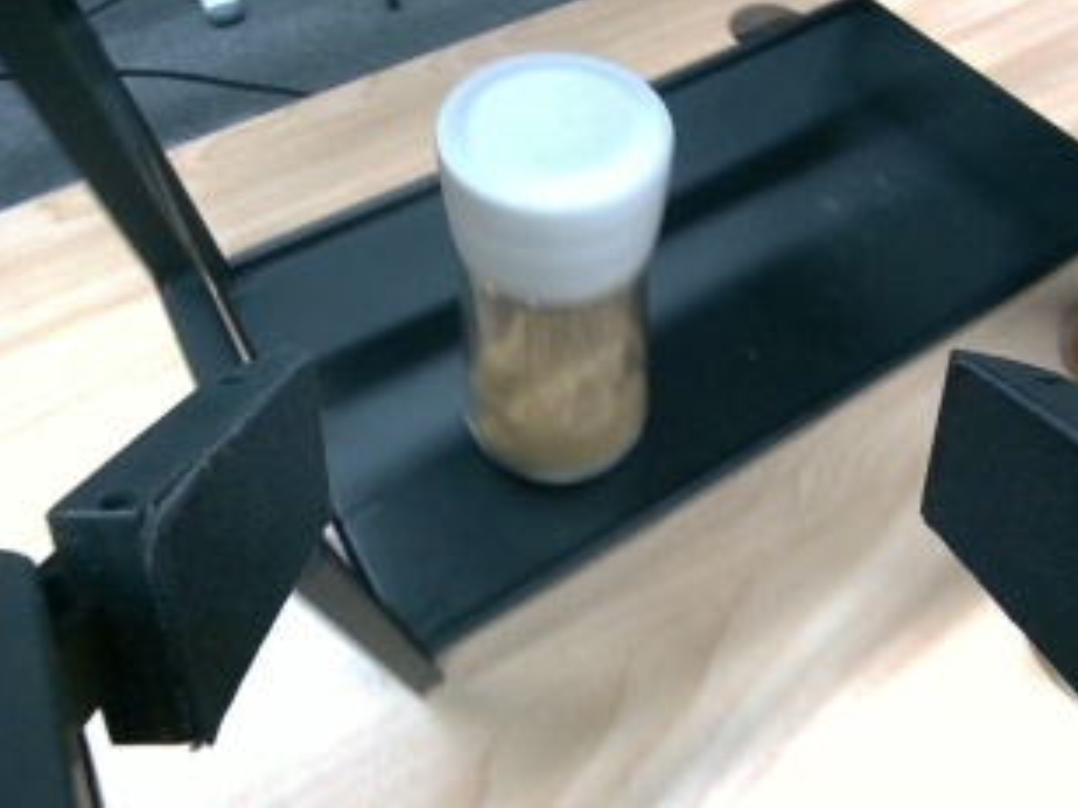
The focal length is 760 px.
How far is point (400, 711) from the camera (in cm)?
25.1
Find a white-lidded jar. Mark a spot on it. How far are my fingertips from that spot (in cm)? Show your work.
Where the fingertips would meet: at (632, 439), depth ≈ 11.4 cm
White-lidded jar: at (554, 124), depth ≈ 20.7 cm
Forward = object depth − fingertip depth = 20.7 − 11.4 = 9.3 cm
Right of the fingertips ≈ -1.3 cm
Down from the fingertips ≈ -8.0 cm
Straight-line distance = √(forward² + right² + down²) = √(9.3² + (-1.3)² + (-8.0)²) = 12.3 cm
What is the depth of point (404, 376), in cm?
32.2
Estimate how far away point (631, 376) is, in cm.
27.3
